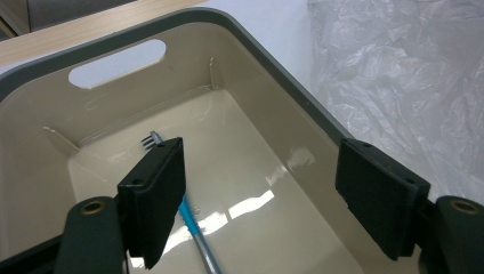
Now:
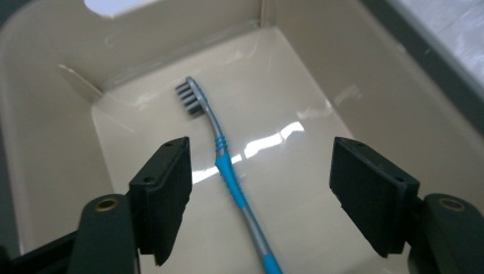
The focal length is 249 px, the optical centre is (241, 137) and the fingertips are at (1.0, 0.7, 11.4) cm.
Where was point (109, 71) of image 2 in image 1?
[86, 130]
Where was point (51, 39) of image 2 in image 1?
[39, 107]
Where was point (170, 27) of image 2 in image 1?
[138, 94]
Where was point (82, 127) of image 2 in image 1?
[59, 177]
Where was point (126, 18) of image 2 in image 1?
[102, 88]
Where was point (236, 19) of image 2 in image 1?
[192, 85]
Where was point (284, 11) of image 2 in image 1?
[229, 78]
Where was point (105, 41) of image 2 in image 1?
[85, 106]
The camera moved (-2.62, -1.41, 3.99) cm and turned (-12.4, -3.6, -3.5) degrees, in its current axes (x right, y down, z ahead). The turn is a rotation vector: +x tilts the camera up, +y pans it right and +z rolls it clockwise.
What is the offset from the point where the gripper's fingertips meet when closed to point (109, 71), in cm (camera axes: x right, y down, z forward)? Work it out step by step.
Match in image 1: (86, 130)
Lens distortion: small
Corrected for the turn = (86, 130) rotated by (12.4, 3.6, 3.5) degrees = (105, 67)
Parallax in x = 105 - 109 = -4 px, too small to triangulate
Estimated depth ~ 19.5 cm
Right of the camera ~ -10.5 cm
Down from the camera ~ -5.2 cm
Offset = (right, down, depth) - fingertips = (-10.5, -5.2, 19.5) - (1.0, 0.7, 11.4) = (-11.5, -5.9, 8.1) cm
Would closing now pinch that exact spot? no
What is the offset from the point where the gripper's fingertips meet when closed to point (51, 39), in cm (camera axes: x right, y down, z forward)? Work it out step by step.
Match in image 1: (39, 107)
Lens distortion: small
Corrected for the turn = (39, 107) rotated by (12.4, 3.6, 3.5) degrees = (57, 41)
Parallax in x = 57 - 51 = 6 px, too small to triangulate
Estimated depth ~ 15.5 cm
Right of the camera ~ -12.0 cm
Down from the camera ~ -6.2 cm
Offset = (right, down, depth) - fingertips = (-12.0, -6.2, 15.5) - (1.0, 0.7, 11.4) = (-13.0, -6.9, 4.1) cm
Would closing now pinch that exact spot? no
